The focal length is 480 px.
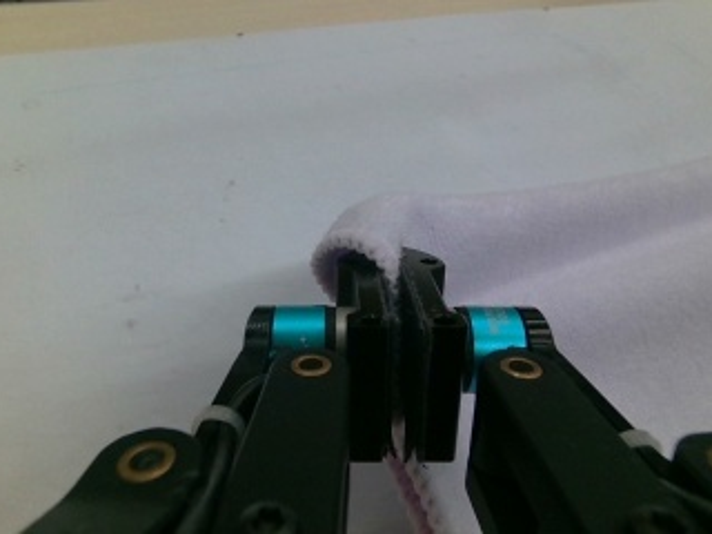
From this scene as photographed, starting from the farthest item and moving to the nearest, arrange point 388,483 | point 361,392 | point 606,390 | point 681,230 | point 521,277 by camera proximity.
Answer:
point 681,230 > point 521,277 > point 606,390 > point 388,483 > point 361,392

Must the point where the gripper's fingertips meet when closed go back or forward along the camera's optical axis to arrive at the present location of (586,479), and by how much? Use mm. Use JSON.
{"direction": "back", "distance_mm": 62}

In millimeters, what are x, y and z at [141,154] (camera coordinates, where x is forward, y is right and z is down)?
(173, -79, -41)

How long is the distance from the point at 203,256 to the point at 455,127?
129 millimetres

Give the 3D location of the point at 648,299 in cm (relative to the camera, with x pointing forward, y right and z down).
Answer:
(18.4, 11.0, 1.2)

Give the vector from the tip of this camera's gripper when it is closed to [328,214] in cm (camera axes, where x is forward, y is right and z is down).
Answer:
(6.1, -1.6, -2.6)

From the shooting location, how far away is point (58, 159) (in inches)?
6.48

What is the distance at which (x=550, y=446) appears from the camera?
5.6cm

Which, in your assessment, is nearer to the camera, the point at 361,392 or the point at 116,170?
the point at 361,392

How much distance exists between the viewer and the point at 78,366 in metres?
0.127

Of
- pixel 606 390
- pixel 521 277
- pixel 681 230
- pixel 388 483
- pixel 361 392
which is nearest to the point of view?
pixel 361 392

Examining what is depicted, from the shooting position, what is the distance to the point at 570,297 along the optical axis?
0.177 metres

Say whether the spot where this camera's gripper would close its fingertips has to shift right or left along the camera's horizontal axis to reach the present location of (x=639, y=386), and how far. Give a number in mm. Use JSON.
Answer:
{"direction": "right", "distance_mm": 88}

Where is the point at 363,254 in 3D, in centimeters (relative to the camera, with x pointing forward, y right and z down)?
(9.6, 0.1, -0.2)

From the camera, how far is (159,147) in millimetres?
177

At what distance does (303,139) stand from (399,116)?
48 mm

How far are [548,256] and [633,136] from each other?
0.113m

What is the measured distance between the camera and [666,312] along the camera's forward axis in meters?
0.182

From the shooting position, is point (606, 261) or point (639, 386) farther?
point (606, 261)

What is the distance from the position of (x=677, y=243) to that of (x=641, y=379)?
0.076 m

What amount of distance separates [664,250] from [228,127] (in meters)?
0.185

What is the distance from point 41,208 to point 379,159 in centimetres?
12.3

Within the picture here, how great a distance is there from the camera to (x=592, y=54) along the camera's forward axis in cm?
28.9

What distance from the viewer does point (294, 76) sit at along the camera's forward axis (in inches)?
8.58

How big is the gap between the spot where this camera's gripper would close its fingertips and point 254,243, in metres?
0.063

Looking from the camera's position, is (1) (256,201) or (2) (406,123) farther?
(2) (406,123)

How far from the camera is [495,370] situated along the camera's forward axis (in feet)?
0.231
